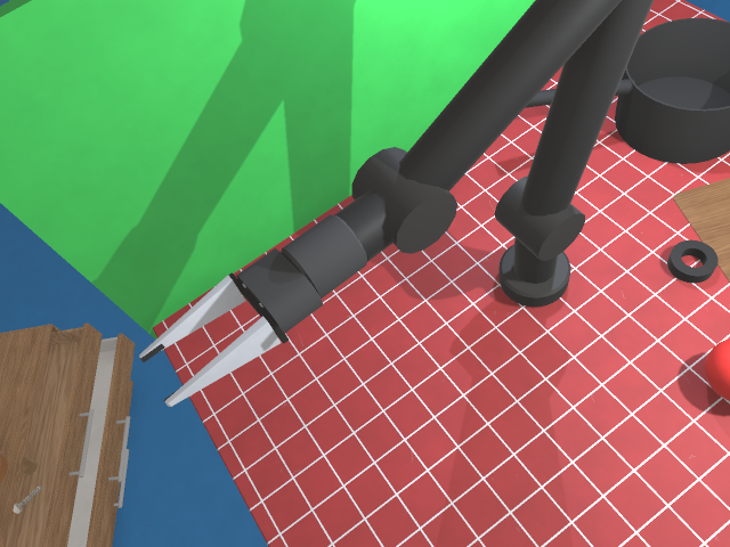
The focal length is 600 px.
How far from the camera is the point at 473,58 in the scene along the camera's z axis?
984mm

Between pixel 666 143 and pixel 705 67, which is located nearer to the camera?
pixel 666 143

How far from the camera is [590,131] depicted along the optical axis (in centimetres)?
62.8

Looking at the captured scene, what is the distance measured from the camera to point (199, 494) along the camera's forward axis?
1704mm

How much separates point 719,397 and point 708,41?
1.876 ft

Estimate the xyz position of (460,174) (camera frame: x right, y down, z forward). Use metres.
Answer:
(0.092, -0.095, 0.582)

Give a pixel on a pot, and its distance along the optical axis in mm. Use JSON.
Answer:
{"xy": [692, 81], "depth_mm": 1019}

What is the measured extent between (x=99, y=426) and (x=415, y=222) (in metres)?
1.335

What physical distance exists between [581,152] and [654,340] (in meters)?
0.313

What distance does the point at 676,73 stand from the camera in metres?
1.026

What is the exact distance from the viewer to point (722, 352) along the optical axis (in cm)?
72.1

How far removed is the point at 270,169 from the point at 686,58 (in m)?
0.708

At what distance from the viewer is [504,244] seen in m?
0.929

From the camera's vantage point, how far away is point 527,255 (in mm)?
793

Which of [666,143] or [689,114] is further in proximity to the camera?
[666,143]

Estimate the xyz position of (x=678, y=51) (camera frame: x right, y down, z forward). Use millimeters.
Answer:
(514, -364, 992)

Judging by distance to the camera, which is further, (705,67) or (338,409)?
(705,67)

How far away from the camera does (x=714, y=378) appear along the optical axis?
2.374 feet
